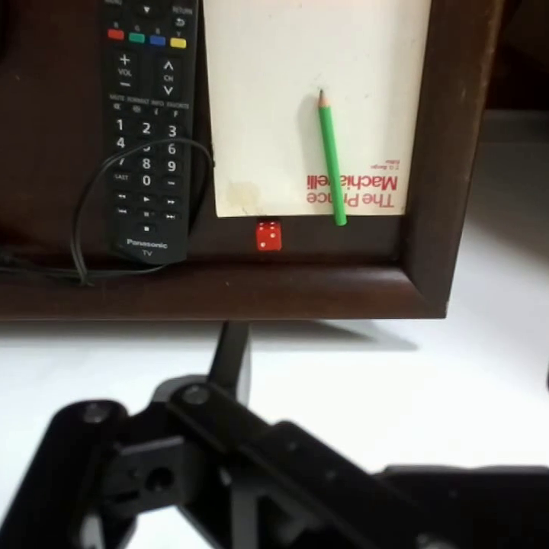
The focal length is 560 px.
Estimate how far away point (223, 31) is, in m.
0.316
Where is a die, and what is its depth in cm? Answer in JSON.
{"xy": [269, 235], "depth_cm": 37.3}
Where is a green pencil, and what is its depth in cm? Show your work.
Pixel: (332, 155)
Edge pixels: (321, 90), (341, 226)
Apparent span = sqrt((341 - 321)^2 + (226 - 90)^2) = 137 px
Real span: about 8.6 cm
Depth = focal length * real span / apparent span = 560 * 8.6 / 137 = 35.2 cm
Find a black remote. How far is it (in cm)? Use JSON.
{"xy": [149, 152], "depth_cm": 32.5}
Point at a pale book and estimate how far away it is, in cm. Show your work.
Pixel: (312, 92)
Edge pixels: (210, 112), (415, 112)
Apparent span = 415 - 210 = 205 px
Real span: about 12.4 cm
Depth = focal length * real span / apparent span = 560 * 12.4 / 205 = 33.9 cm
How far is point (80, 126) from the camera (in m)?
0.347
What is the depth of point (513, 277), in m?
0.525
